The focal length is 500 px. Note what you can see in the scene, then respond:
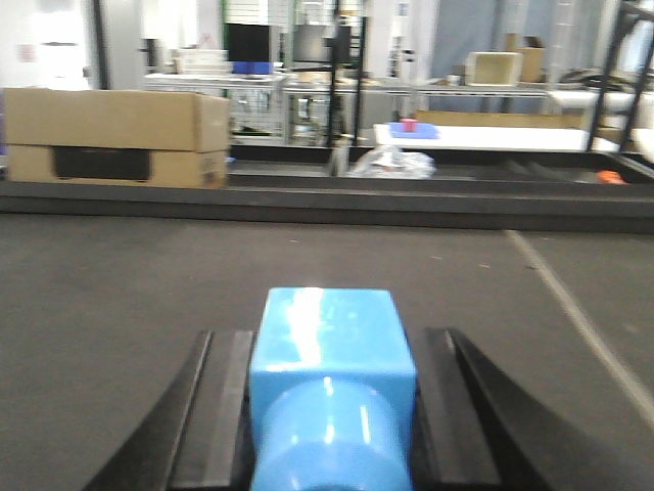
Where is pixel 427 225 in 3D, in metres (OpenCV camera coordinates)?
(0.231, -0.008, 1.144)

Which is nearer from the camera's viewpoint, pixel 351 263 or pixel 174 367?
pixel 174 367

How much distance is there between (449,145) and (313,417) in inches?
86.36

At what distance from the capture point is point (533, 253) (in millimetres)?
1027

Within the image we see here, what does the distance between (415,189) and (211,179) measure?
533 mm

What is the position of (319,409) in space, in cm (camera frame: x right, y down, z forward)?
(-0.1, 3.0, 8.3)

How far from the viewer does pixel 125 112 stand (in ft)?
3.706

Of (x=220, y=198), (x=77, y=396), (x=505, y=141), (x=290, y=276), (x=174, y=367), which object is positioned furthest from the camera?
(x=505, y=141)

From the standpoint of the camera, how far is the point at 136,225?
44.87 inches

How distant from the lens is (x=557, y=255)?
101.8cm

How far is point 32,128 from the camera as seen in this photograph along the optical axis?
115.3cm

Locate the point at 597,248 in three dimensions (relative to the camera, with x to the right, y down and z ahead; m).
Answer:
(0.559, 0.039, 1.050)

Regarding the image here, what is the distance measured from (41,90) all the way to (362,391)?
124.8 centimetres

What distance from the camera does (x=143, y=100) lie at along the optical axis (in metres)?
1.121

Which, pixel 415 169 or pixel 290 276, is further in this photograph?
pixel 415 169

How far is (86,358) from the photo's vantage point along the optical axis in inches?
27.14

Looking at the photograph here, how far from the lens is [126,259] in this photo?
3.198 feet

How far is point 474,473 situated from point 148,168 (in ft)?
3.879

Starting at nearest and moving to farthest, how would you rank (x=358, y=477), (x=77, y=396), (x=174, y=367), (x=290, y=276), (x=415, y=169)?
(x=358, y=477)
(x=77, y=396)
(x=174, y=367)
(x=290, y=276)
(x=415, y=169)

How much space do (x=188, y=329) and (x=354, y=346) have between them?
0.705 m

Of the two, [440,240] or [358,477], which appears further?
[440,240]

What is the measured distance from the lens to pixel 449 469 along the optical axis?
7.6 centimetres

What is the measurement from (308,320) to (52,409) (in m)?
0.616
